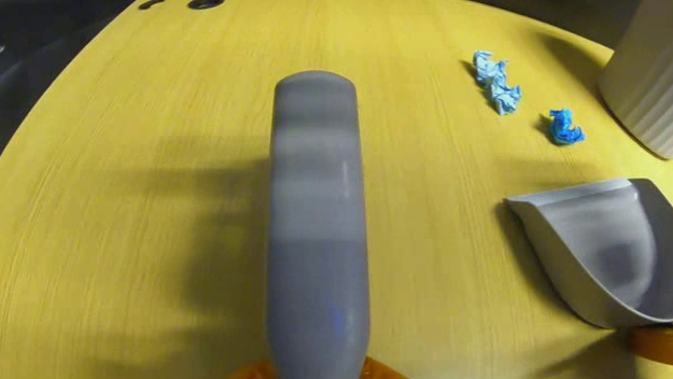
distance camera to the point at (354, 277): 10.5 cm
nearer the camera, the point at (436, 55) or the point at (569, 365): The point at (569, 365)
the point at (536, 246) depth (from camera): 22.8 cm
front-most of the point at (349, 59), the point at (430, 299): The point at (430, 299)
camera depth of the point at (188, 56): 32.9 cm
